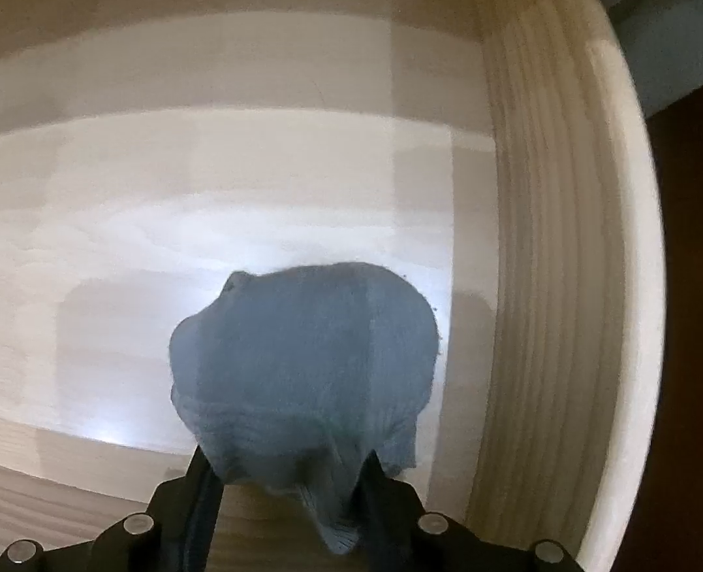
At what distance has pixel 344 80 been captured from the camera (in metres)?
0.15

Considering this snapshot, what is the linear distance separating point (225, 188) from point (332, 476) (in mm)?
106

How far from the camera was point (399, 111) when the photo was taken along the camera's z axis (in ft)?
0.50

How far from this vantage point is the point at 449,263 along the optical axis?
150mm

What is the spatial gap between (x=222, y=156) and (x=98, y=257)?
0.202 ft

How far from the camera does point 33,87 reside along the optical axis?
0.432 feet

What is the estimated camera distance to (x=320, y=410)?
9.0cm

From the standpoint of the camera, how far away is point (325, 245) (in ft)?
0.47

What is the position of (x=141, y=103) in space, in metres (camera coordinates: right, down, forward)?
(-0.082, -0.080, 0.139)

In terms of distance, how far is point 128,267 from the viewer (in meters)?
0.13

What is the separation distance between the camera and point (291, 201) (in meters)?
0.14

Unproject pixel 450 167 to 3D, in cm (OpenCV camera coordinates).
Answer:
(4.1, -4.8, 15.3)

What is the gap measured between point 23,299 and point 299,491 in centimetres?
13.5

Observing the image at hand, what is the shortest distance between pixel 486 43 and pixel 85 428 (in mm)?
247

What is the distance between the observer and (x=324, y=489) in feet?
0.30

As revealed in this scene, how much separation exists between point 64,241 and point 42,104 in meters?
0.07

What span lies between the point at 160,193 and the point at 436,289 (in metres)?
0.11

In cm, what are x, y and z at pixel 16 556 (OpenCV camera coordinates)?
(-6.3, 5.1, 4.3)
